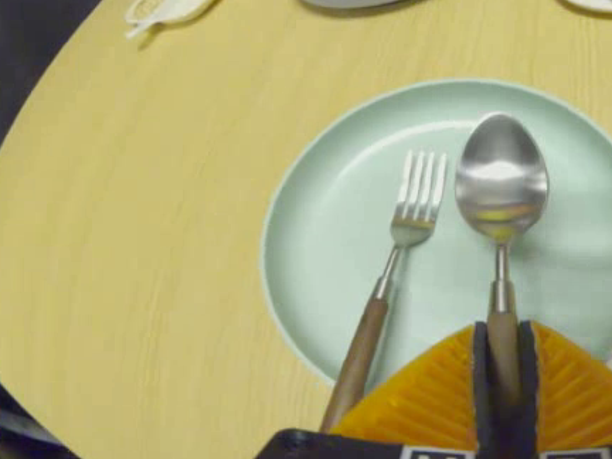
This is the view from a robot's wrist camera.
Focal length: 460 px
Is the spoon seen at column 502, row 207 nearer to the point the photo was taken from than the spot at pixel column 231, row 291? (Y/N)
Y
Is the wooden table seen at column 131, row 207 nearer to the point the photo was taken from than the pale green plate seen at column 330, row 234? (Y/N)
N
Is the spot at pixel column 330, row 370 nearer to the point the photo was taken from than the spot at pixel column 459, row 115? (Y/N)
Y
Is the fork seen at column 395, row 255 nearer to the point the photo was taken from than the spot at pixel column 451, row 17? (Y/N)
Y
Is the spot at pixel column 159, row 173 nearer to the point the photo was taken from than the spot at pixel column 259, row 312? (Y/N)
N
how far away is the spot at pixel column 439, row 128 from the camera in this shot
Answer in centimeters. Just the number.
26.6
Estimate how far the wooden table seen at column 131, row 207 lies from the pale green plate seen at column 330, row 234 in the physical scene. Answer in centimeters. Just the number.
20.0
